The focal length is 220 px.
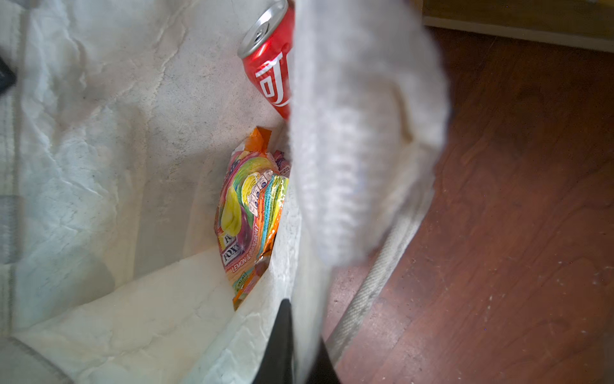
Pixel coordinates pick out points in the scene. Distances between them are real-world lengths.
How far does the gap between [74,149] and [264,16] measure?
160 mm

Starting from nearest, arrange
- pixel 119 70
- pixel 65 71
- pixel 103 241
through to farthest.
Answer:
pixel 65 71 → pixel 119 70 → pixel 103 241

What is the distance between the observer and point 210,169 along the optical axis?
0.235 meters

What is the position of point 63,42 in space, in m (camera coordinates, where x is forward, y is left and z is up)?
(0.116, 0.125, 0.074)

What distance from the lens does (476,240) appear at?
19.8cm

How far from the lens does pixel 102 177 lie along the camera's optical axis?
163 mm

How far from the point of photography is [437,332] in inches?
8.32

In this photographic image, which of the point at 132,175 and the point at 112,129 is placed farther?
the point at 132,175

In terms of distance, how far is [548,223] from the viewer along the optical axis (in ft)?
0.580

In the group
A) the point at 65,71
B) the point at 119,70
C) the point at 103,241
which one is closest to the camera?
the point at 65,71

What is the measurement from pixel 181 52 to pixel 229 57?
3.8 centimetres

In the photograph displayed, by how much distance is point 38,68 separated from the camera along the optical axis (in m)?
0.114

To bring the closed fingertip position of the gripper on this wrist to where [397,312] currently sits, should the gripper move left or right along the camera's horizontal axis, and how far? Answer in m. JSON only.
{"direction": "right", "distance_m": 0.110}

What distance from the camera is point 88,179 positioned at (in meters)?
0.156

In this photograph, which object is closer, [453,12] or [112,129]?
[112,129]

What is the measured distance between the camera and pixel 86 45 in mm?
125

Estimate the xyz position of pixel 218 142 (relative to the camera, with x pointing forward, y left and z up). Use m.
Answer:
(0.228, 0.079, 0.044)

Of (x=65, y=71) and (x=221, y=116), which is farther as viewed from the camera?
(x=221, y=116)

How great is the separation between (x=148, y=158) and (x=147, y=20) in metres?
0.098

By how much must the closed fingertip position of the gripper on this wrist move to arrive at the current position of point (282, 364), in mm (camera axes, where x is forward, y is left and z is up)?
(-34, 2, 4)

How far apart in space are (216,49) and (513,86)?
0.256m

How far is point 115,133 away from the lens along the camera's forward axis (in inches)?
6.35

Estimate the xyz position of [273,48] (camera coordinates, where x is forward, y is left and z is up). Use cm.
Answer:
(15.5, 1.5, 9.3)

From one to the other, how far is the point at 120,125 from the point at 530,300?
35.5 cm

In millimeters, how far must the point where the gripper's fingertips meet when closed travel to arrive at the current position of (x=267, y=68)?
152

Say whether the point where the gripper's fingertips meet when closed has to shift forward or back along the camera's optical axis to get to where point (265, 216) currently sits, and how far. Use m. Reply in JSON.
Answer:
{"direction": "forward", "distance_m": 0.073}

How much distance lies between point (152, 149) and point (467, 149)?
0.286m
